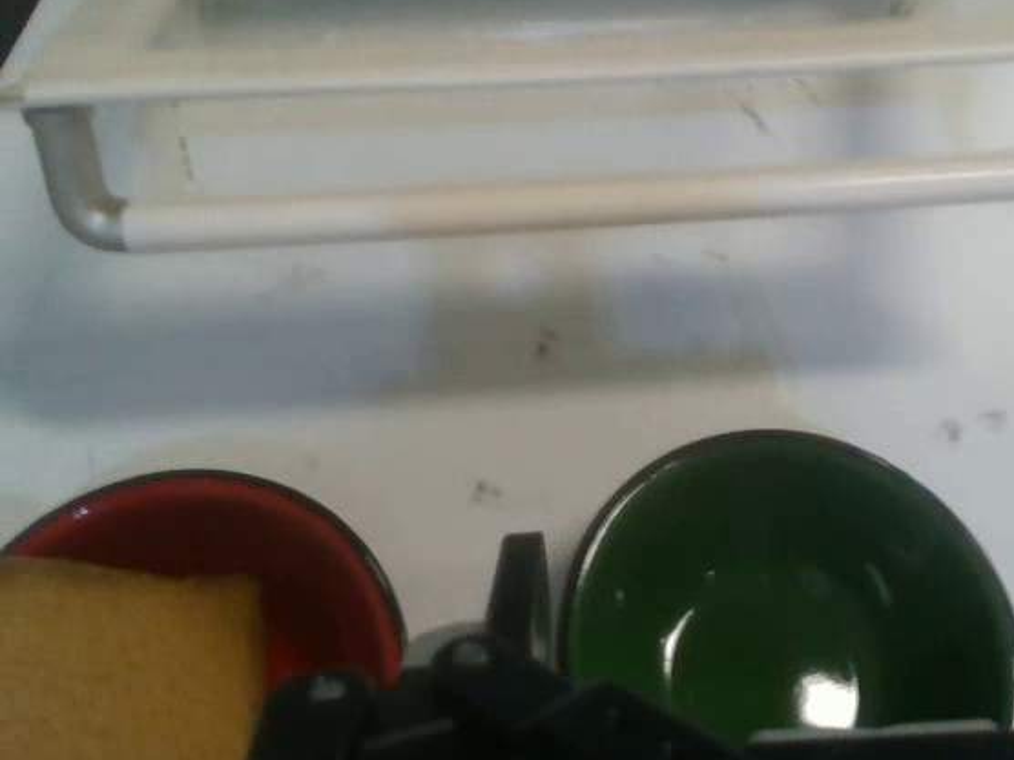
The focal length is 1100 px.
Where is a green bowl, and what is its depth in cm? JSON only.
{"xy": [794, 578], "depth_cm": 42.7}
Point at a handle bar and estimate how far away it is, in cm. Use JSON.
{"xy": [586, 205], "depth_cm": 36.7}
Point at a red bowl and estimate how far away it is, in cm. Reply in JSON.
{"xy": [272, 544], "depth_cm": 39.0}
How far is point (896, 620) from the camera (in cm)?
41.5
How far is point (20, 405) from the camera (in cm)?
46.2
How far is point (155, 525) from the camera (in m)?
0.384
